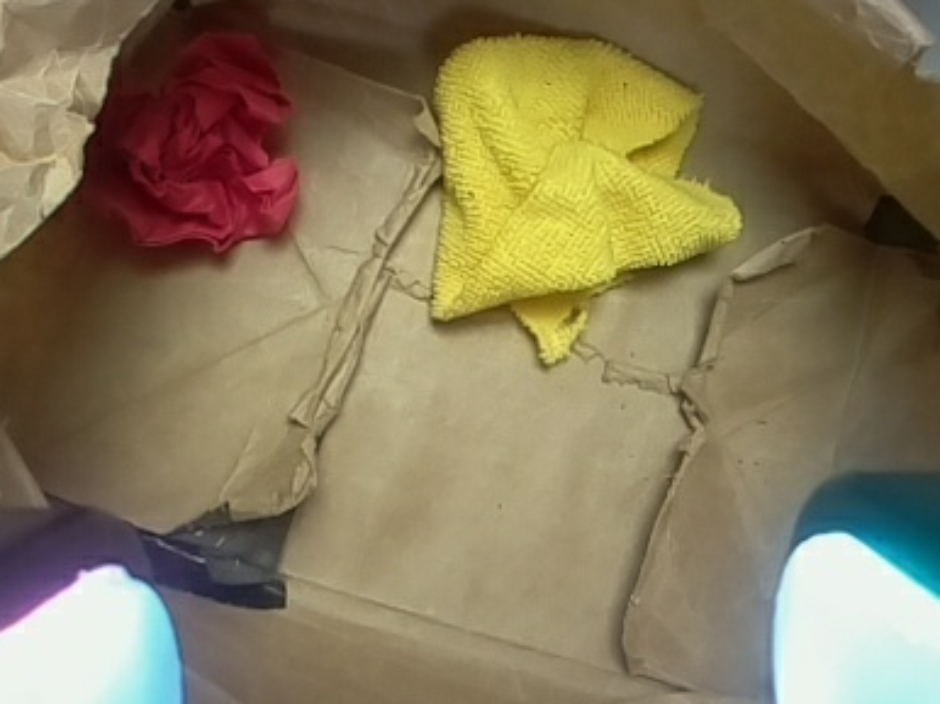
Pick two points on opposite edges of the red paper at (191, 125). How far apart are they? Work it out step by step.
Real span ≈ 6.1 cm
Edges: (191, 37), (191, 247)
Apparent span = 247 - 37 = 210 px
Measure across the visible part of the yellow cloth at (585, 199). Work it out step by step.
Real span ≈ 9.2 cm
Edges: (445, 198), (735, 202)
Apparent span = √((735 - 445)² + (202 - 198)²) = 290 px
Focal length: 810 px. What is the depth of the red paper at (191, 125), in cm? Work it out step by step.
Depth = focal length × real span / apparent span = 810 × 6.1 / 210 = 23.5 cm
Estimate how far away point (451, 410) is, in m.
0.253
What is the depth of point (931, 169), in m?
0.194
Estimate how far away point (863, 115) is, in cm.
20.4
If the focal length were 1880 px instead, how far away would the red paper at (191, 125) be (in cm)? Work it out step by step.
Depth = focal length × real span / apparent span = 1880 × 6.1 / 210 = 54.6 cm
